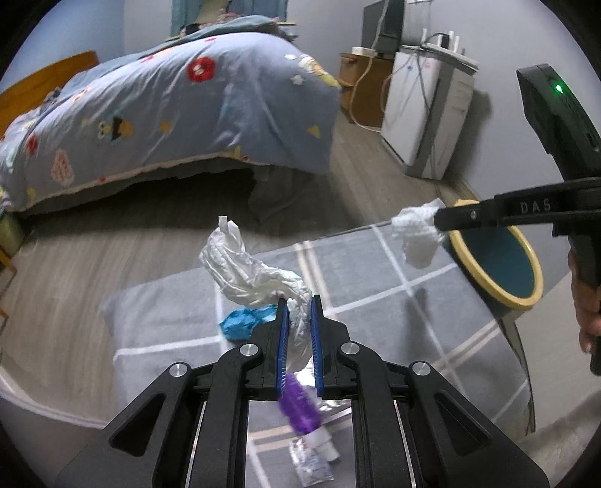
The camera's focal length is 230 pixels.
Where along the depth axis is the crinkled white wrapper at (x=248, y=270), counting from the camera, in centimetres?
about 12.8 cm
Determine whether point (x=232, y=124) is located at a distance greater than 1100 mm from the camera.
no
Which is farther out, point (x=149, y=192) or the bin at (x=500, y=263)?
point (x=149, y=192)
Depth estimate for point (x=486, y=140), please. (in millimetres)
about 663 mm
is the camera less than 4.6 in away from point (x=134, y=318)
no
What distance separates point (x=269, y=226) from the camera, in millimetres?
about 680 mm
